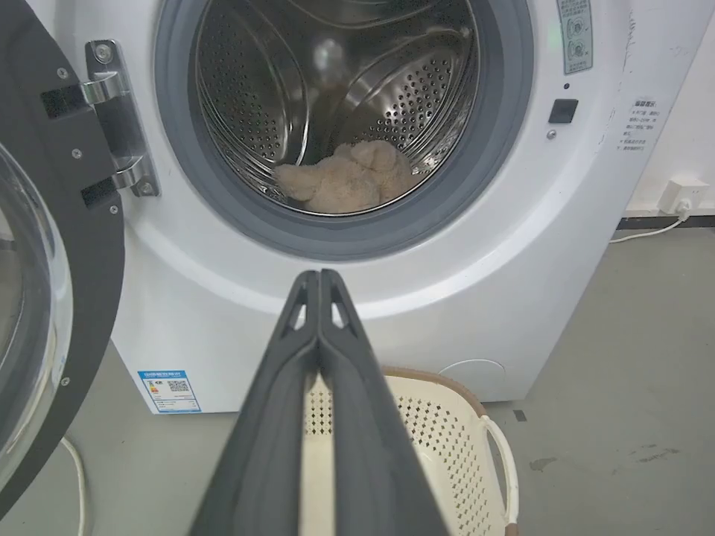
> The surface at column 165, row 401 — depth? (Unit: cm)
54.3
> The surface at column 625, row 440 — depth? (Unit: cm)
60.0
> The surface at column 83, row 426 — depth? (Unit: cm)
57.0
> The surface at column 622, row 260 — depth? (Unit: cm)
98.0
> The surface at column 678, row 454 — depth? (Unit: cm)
58.2
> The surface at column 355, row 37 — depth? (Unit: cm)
60.8
